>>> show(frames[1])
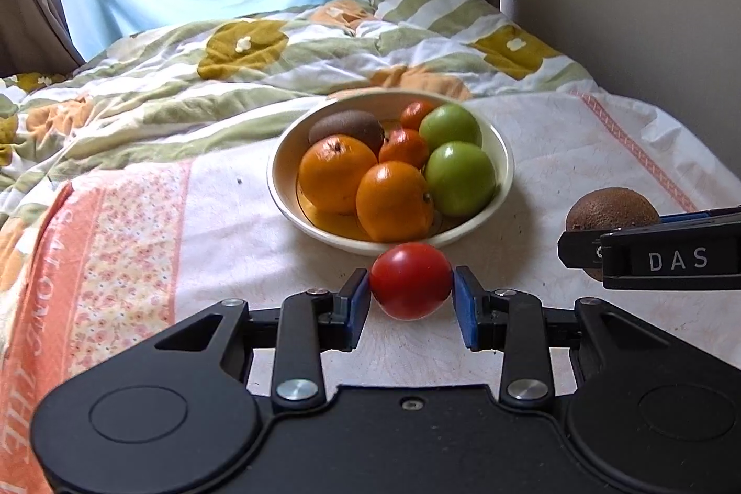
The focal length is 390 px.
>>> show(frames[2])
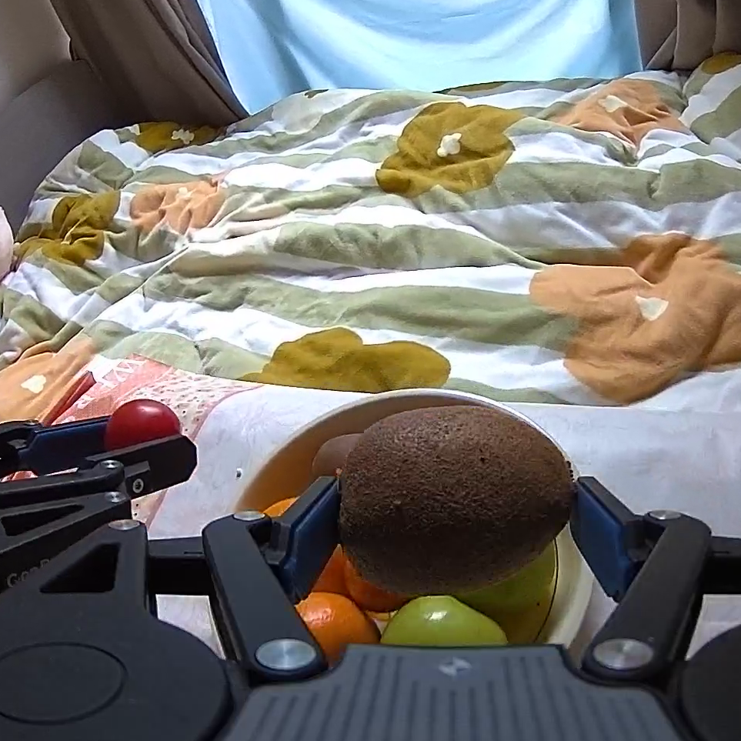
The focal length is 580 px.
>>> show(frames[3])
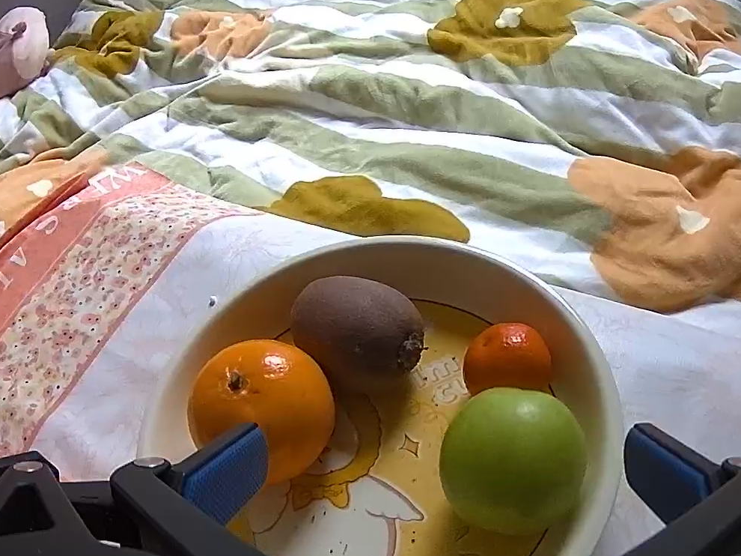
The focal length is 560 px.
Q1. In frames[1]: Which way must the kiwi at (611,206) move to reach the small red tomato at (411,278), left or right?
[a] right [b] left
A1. [b]

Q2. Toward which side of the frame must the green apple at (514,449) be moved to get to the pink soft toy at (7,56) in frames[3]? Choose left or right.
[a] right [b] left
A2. [b]

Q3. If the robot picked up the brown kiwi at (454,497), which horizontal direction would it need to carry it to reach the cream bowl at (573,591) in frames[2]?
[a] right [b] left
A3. [a]

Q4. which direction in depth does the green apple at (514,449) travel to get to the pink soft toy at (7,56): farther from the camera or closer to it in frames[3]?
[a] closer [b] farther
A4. [b]

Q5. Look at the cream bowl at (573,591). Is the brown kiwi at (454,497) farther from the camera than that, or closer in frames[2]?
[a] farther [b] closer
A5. [b]

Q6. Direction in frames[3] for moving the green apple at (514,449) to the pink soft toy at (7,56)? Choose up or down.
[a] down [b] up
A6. [b]

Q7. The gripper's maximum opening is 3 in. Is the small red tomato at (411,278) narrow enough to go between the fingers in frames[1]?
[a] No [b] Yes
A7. [b]

